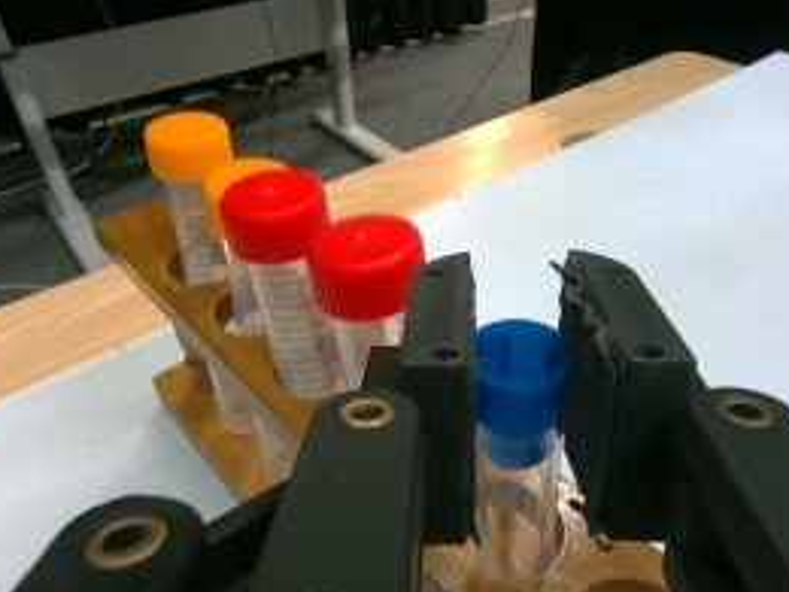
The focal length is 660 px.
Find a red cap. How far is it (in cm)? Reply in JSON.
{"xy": [368, 250], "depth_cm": 11.4}
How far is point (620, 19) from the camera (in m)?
1.465
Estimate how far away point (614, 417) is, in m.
0.077
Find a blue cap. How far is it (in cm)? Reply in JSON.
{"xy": [520, 344], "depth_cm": 9.4}
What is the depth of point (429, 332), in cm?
8.3
